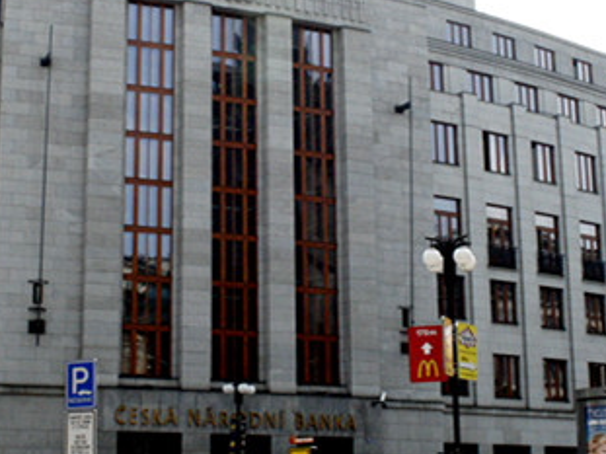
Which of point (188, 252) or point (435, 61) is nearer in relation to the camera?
point (188, 252)

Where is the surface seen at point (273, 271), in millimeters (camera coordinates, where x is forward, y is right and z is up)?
(44623, -1107, -1682)

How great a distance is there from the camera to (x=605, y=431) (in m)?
25.6

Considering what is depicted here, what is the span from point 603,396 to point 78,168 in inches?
920

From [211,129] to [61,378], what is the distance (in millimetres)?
11046

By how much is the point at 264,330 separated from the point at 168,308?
12.1 ft

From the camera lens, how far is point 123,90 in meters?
44.1

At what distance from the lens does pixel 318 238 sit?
46417mm

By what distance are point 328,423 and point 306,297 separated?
4.93 meters

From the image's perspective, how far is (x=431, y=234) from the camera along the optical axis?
49701 millimetres

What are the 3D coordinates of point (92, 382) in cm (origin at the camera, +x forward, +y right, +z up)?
(1825, -326, -242)

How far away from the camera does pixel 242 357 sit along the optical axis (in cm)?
4402

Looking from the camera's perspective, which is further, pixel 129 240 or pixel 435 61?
pixel 435 61

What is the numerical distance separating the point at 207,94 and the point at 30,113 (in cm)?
677

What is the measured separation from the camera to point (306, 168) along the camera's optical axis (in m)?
46.9

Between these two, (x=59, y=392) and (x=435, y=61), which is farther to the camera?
(x=435, y=61)

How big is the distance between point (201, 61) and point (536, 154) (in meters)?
18.6

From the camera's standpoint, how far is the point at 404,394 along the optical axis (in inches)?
1831

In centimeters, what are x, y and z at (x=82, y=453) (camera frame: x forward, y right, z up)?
(1802, -338, -347)

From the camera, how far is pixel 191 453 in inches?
1645

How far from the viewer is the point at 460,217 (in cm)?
5216
